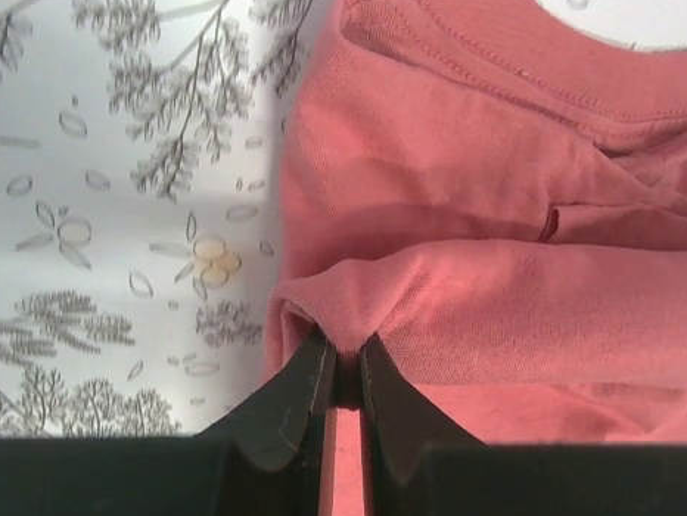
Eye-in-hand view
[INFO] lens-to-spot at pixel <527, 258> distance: 16.7 cm
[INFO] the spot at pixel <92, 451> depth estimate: 3.3 cm
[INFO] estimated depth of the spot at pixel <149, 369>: 18.5 cm
